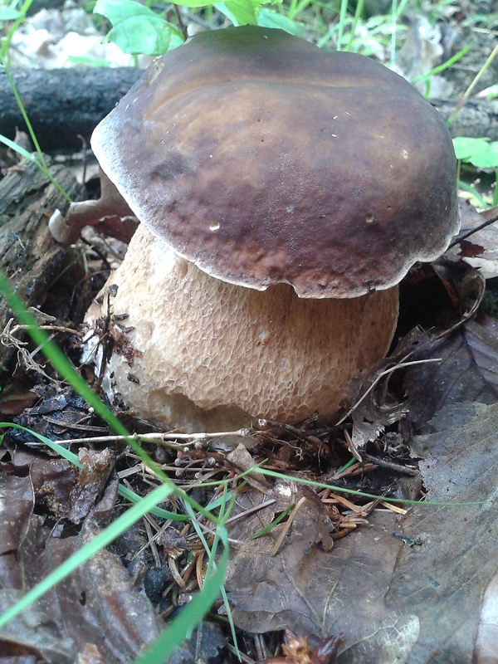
- Wider than 20 cm? I mean the mushroom at column 266, row 226. (yes/no)
= No
- Sanity check: how long is the mushroom stem really, in cm? Leave out the unit.
= 10.1
- Which is farther away in this picture, the mushroom stem or the mushroom at column 266, row 226?
= mushroom stem
- How far from the camera would you say the green leaf at column 141, row 36 is, in cm? Leave out the unit.
= 26.0
